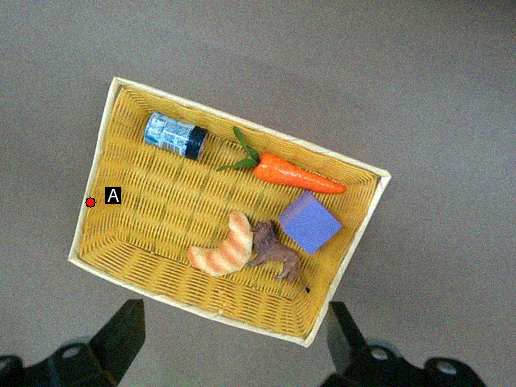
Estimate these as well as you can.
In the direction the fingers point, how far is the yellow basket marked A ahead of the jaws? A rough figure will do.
That'd be 11 in.
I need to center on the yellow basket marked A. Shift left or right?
Looks like left.
